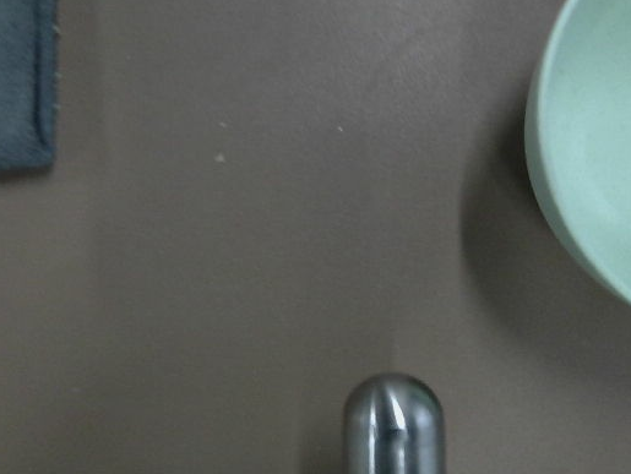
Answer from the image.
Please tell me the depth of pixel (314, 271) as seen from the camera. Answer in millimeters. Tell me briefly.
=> 217 millimeters, roughly.
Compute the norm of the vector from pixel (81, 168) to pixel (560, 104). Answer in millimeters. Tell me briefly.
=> Close to 178 millimeters.
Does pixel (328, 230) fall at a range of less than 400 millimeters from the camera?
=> Yes.
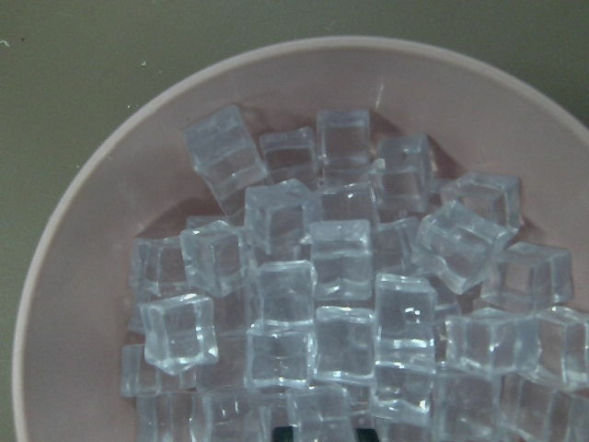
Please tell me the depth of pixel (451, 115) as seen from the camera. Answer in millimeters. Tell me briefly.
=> 159 millimeters, roughly.
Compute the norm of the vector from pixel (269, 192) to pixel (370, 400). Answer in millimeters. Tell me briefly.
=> Close to 86 millimeters.
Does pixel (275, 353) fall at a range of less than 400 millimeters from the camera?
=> Yes.
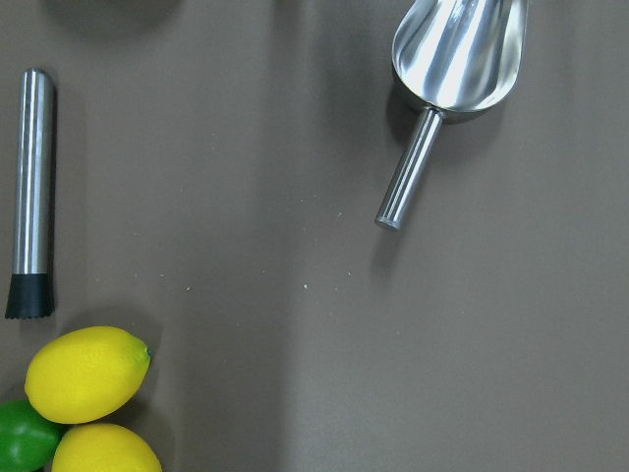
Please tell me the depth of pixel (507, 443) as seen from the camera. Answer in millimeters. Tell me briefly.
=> 358 millimeters, roughly.
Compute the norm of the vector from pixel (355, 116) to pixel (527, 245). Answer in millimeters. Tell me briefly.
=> Close to 175 millimeters.
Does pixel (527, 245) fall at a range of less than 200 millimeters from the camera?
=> No.
